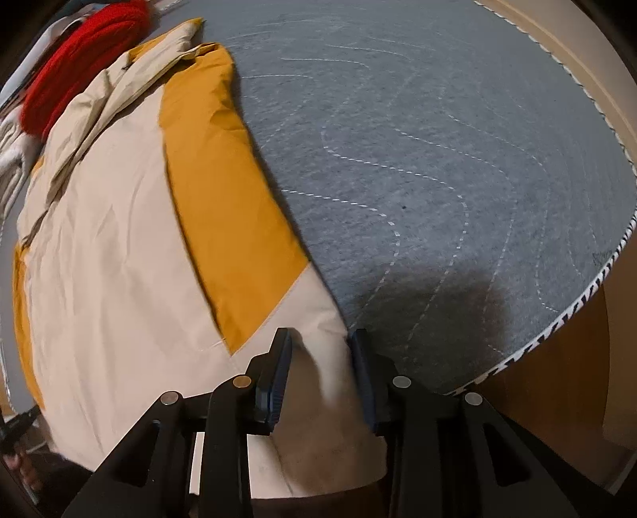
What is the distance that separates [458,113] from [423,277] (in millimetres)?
139

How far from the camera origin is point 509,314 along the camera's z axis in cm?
11.8

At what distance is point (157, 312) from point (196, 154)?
4.81 inches

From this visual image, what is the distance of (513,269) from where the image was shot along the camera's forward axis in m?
0.121

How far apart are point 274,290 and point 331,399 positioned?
6.7 centimetres

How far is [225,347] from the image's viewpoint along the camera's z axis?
134mm

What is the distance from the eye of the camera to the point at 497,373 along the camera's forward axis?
0.114 metres

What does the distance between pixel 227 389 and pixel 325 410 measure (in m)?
0.065

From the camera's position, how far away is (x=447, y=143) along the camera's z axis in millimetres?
139

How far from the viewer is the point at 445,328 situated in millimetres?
124

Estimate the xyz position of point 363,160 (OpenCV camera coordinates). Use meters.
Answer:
(0.028, -0.070, 0.144)

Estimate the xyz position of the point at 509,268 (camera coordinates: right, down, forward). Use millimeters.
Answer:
(121, -1, 122)

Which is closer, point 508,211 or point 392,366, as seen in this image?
point 392,366

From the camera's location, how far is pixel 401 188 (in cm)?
13.8

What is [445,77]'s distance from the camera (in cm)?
15.0

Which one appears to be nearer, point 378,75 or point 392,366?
point 392,366

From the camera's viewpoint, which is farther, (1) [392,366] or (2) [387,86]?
(2) [387,86]

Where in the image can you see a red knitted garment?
(80,48)
